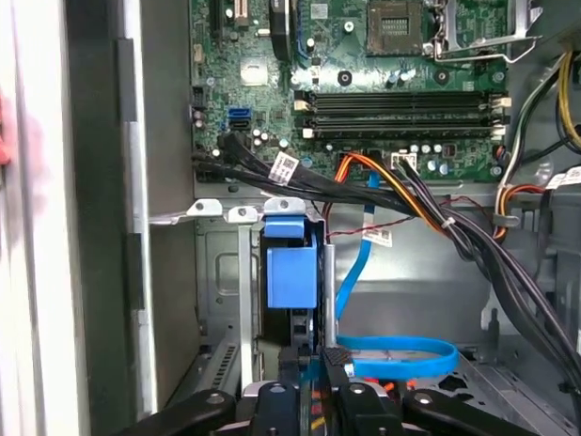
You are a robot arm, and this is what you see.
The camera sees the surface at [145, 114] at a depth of 6.0 inches.
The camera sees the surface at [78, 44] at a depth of 5.6 inches.
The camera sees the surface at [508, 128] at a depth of 11.8 inches.
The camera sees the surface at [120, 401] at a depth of 5.9 inches.
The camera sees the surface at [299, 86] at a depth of 11.6 inches.
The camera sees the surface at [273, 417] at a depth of 3.8 inches.
